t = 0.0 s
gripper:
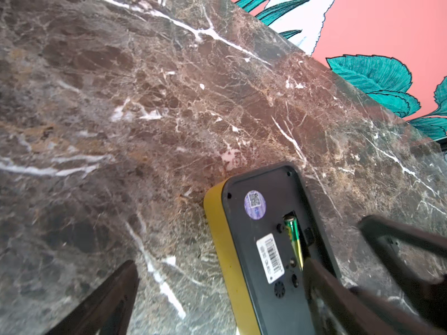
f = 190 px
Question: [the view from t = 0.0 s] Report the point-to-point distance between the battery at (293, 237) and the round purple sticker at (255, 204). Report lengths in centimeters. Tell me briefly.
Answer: Straight line: 4.9 centimeters.

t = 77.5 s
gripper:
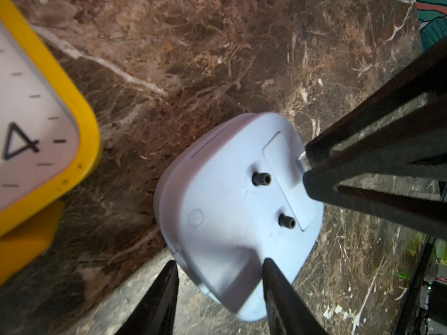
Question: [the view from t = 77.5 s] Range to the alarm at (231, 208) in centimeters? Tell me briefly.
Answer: Maybe 8.7 centimeters.

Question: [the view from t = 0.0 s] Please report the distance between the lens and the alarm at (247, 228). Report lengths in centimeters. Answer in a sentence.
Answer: I'd estimate 15.8 centimeters.

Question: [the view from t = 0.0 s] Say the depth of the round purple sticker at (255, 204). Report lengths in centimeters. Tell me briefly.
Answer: 16.7 centimeters from the camera.

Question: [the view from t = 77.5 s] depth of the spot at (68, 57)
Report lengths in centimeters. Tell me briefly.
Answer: About 8.3 centimeters.

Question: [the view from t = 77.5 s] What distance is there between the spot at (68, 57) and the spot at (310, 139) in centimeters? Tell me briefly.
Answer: Just about 18.6 centimeters.

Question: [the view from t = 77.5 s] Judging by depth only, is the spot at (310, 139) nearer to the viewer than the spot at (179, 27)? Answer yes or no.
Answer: No.

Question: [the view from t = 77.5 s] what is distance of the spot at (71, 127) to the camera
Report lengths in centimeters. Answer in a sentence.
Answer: It's about 6.2 centimeters away.

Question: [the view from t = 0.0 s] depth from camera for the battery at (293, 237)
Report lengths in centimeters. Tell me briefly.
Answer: 17.8 centimeters.

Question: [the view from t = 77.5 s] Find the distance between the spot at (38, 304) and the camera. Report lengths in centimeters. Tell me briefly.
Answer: About 8.1 centimeters.

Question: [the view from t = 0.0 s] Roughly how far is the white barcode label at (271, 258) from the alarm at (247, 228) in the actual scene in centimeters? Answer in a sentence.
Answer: I get 3.2 centimeters.

